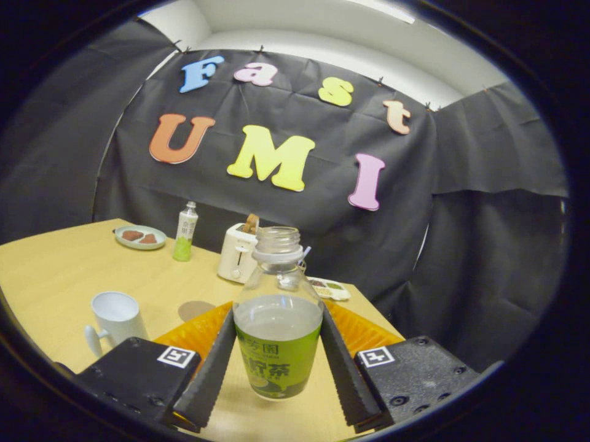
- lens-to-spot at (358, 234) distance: 83.5 cm
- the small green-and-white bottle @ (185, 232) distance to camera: 53.8 cm
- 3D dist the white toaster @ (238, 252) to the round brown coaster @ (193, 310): 23.3 cm
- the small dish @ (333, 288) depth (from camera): 65.8 cm
